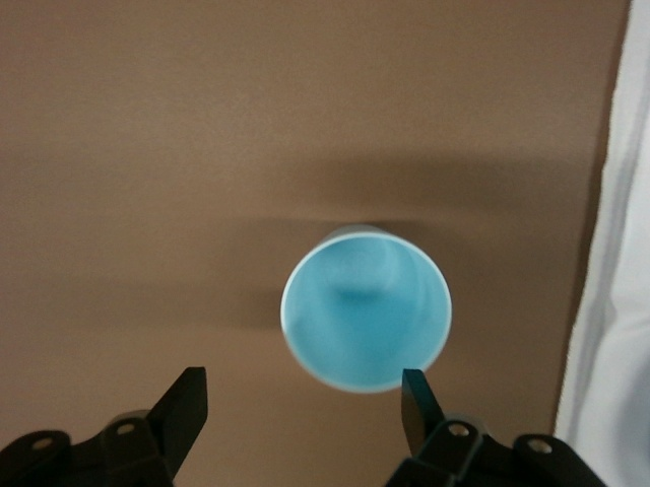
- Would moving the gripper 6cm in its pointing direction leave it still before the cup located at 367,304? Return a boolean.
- true
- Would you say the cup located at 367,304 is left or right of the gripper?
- right
